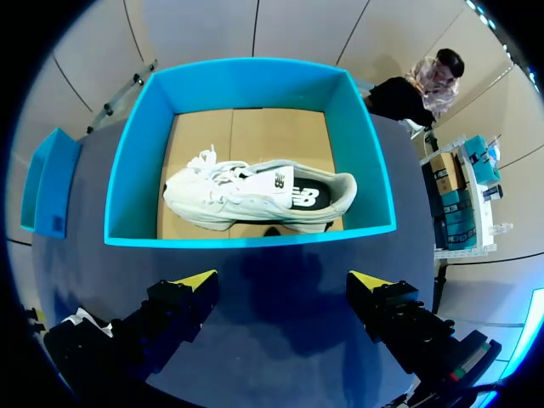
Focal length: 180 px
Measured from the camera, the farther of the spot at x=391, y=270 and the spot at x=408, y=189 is the spot at x=408, y=189.
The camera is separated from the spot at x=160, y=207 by 0.28 m.
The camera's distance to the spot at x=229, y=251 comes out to 0.29 m.
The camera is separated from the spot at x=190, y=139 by 0.31 m.
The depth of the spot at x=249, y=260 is 0.29 m.
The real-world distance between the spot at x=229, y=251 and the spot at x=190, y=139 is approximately 0.24 m.
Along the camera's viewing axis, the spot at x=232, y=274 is 0.28 m out.
